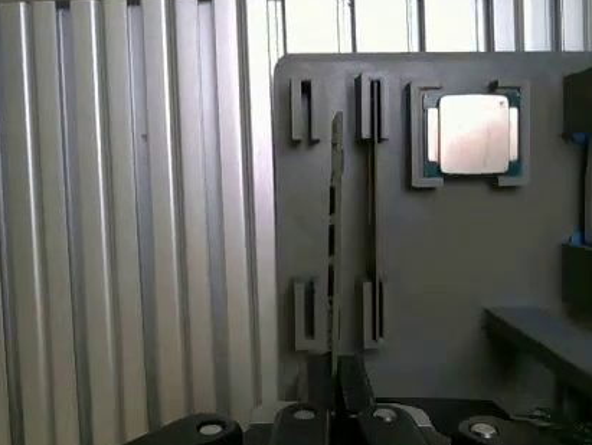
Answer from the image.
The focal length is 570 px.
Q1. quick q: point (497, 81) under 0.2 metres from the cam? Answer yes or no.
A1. no

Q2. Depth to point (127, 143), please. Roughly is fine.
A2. 0.32 metres

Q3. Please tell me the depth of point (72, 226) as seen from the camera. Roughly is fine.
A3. 0.32 metres

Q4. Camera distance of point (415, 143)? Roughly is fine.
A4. 0.30 metres

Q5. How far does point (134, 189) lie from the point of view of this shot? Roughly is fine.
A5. 0.32 metres

